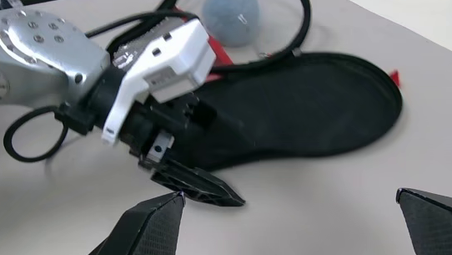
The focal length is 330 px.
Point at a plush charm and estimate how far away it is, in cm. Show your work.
Location: (230, 12)
Opposite edges: (203, 14), (258, 9)
Size in pixels = √((258 − 203)² + (14 − 9)²) = 55 px
Physical size ≈ 7.8 cm
Depth = focal length × physical size ÷ size in pixels = 330 × 7.8 ÷ 55 = 46.8 cm
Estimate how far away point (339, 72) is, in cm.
37.6
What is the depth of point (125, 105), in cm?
22.7
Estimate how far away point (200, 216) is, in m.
0.261
